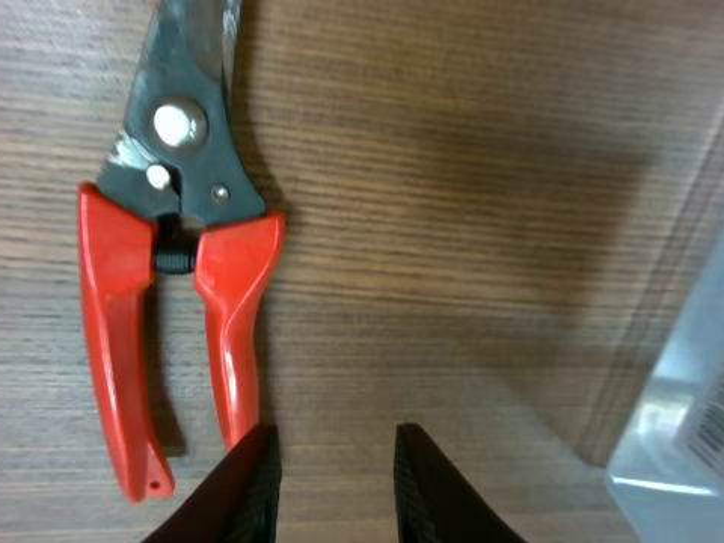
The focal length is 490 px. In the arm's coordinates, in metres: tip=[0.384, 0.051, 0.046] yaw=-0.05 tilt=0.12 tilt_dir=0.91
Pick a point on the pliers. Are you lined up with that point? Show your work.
Pliers: at (171, 175)
Where the gripper would land: (325, 317)
Gap right in the image ≈ -0.038 m
Gap up in the image ≈ 0.045 m
Image right, in the arm's axes = (cos(yaw), sin(yaw)) = (cos(-0.05), sin(-0.05)) = (0.999, -0.050)
Image up, in the arm's axes = (-sin(yaw), cos(yaw)) = (0.050, 0.999)
Move = gap right × image right + gap up × image up = -0.038 × (0.999, -0.050) + 0.045 × (0.050, 0.999) = (-0.036, 0.047) m
Target = tip + move = (0.384, 0.051) + (-0.036, 0.047) = (0.348, 0.098) m
Distance to move = √((-0.036)² + 0.047²) = 0.059 m
Lined up (within 0.02 m)? 0.059 ≥ 0.02, so no
